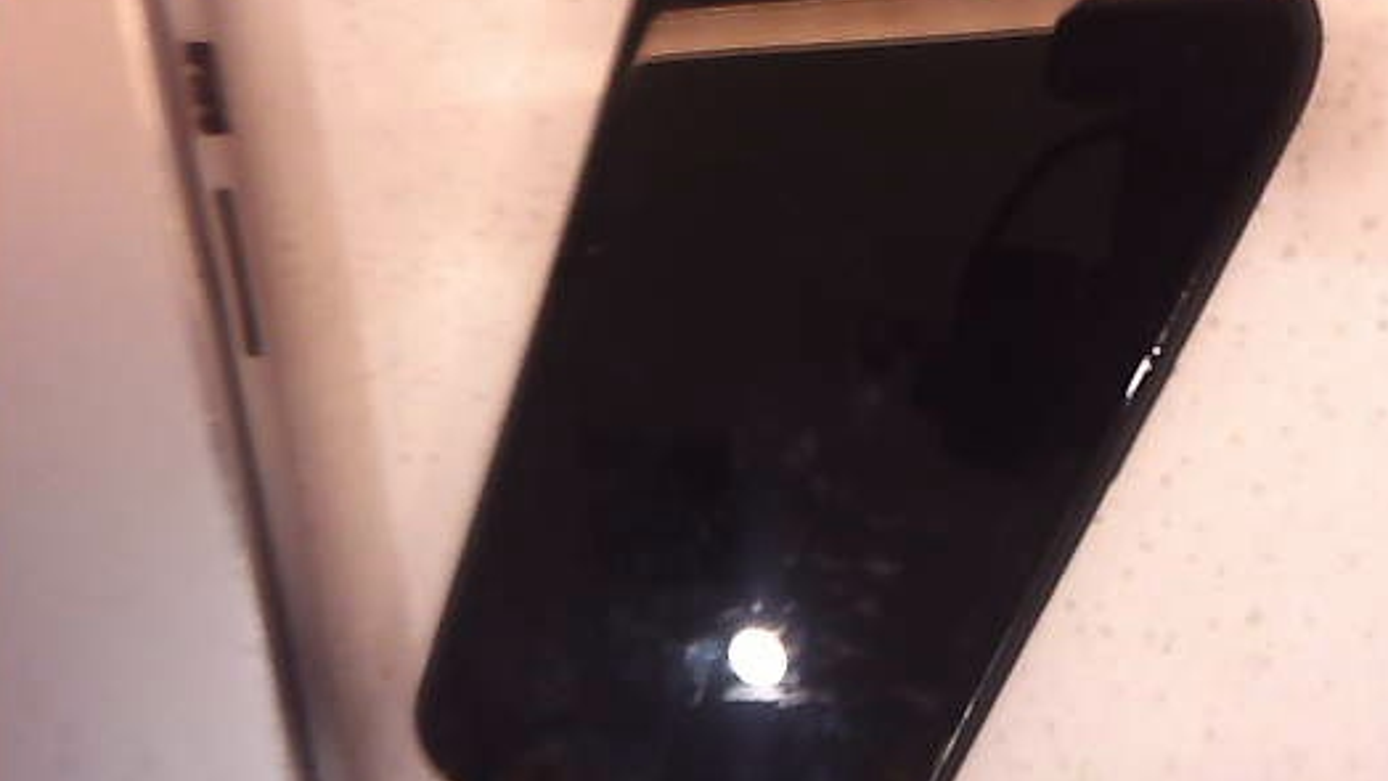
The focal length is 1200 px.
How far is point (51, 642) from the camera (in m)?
0.198
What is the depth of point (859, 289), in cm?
15.3
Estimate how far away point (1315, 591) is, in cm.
15.4
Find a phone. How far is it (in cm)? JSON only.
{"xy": [954, 101], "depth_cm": 14.4}
